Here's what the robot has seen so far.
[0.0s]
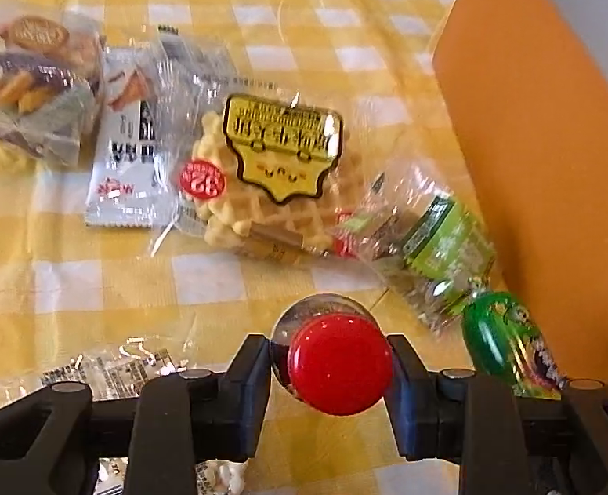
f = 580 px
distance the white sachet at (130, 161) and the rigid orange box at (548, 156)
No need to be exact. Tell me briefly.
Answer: approx 8 inches
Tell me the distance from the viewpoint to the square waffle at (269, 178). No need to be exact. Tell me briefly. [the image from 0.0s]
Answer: Somewhere near 10 inches.
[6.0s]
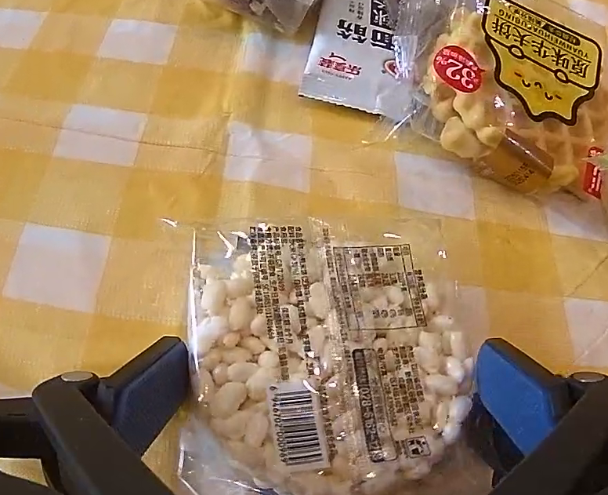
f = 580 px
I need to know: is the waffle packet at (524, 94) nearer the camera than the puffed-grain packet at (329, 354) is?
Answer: nope
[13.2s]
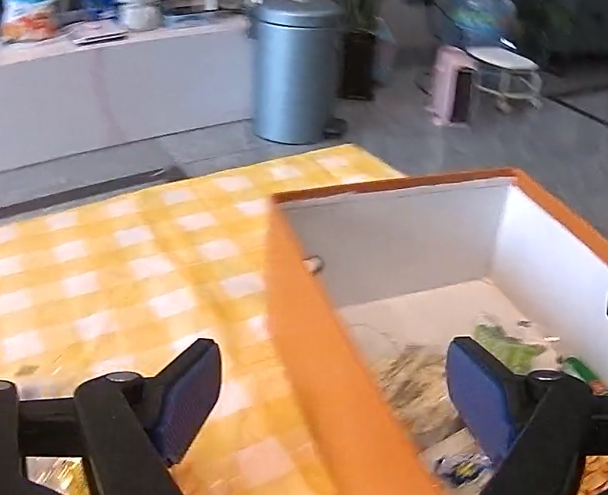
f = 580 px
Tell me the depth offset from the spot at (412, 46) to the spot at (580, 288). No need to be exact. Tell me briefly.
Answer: Approximately -74 inches.
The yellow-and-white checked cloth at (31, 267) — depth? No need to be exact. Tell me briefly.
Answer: It's about 18 inches away.
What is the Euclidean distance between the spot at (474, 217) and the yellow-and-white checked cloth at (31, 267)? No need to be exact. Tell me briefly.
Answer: Around 15 inches.
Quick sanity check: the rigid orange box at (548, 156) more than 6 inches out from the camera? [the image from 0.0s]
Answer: yep
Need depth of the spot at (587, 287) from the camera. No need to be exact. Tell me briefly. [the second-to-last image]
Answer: Depth: 8 inches.
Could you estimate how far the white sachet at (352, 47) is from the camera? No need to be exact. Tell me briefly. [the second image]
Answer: Estimated at 9 inches.
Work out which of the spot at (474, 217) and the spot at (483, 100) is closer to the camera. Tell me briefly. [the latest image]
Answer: The spot at (474, 217), by the look of it.
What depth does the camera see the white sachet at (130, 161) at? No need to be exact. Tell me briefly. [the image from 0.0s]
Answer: It's roughly 11 inches from the lens.
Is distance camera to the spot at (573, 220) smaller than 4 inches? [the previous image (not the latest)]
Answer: nope
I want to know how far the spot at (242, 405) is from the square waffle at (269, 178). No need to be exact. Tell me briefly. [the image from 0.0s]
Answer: Approximately 6 inches.
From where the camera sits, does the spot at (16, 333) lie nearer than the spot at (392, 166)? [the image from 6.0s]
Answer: yep
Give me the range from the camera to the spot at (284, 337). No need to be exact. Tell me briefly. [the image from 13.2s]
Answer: Somewhere near 15 inches.
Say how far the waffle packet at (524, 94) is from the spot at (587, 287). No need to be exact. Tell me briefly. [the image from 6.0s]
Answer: That's roughly 3 inches.
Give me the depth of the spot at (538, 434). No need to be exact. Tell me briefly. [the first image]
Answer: Looks like 4 inches.
